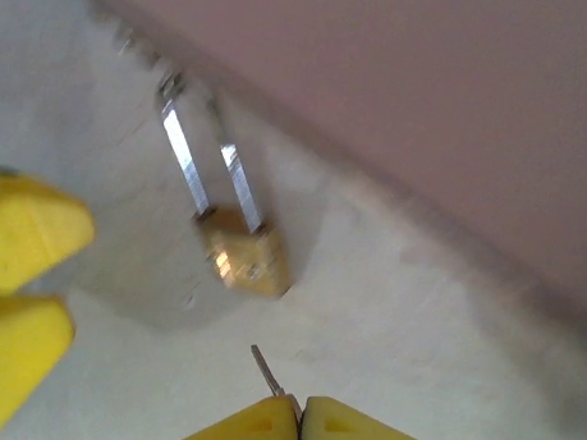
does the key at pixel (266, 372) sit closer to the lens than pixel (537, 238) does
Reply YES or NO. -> NO
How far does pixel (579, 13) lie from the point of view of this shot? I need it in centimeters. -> 13.2 cm
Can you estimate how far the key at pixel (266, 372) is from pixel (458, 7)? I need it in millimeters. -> 129 mm
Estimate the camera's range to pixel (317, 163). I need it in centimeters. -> 16.7 cm
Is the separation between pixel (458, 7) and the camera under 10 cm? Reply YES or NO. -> NO
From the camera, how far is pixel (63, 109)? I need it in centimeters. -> 24.8 cm
